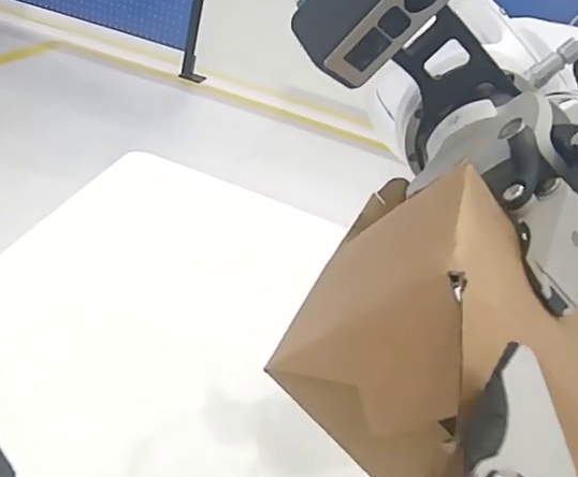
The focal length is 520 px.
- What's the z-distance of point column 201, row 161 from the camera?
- Close to 231.8 centimeters.
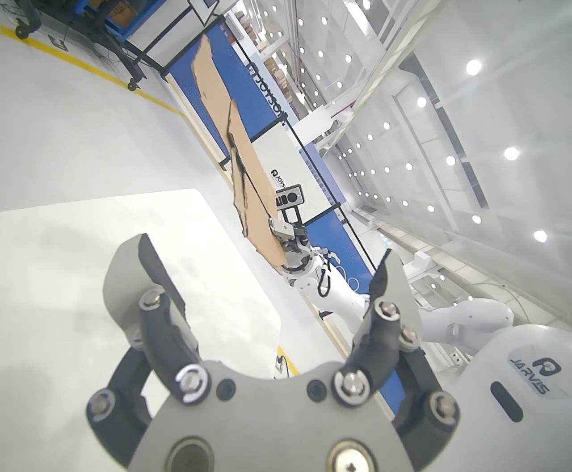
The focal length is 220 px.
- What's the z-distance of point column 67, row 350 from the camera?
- Close to 23.5 centimeters.
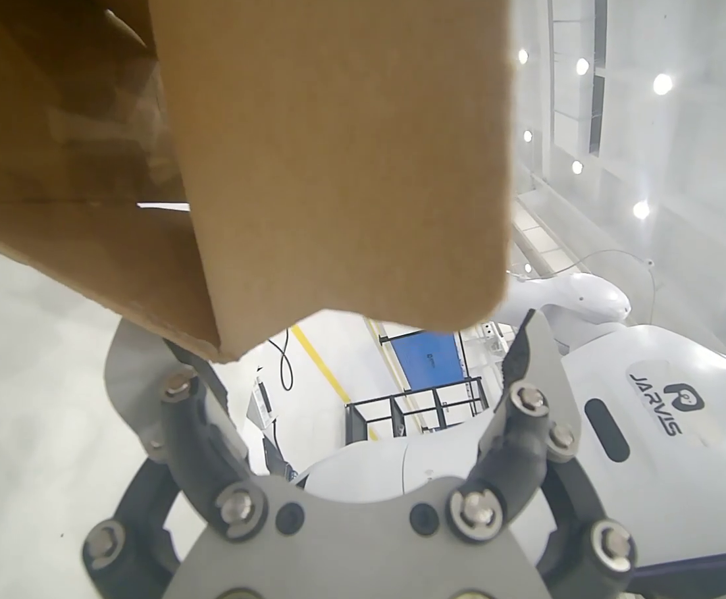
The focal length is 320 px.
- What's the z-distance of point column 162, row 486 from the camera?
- Close to 7.0 centimeters.
